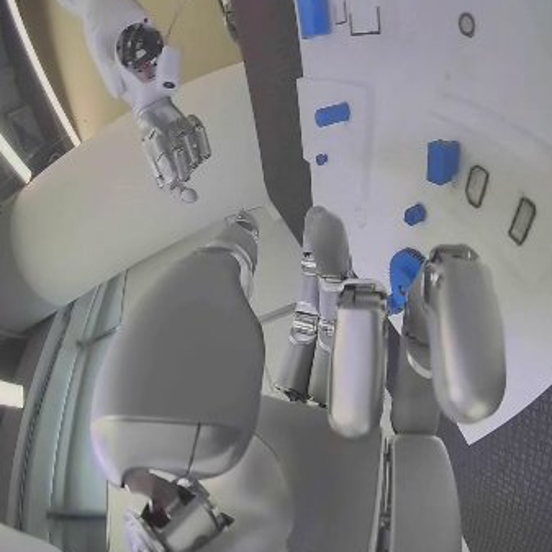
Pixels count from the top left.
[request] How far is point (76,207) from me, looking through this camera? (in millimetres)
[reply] 972 mm
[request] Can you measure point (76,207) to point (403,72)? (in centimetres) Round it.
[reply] 154 cm
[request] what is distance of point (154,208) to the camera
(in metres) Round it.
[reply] 1.18 m
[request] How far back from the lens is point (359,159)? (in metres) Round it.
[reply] 0.23 m
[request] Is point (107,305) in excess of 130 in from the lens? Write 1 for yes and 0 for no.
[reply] 0
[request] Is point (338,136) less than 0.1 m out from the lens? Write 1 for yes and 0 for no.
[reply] 0
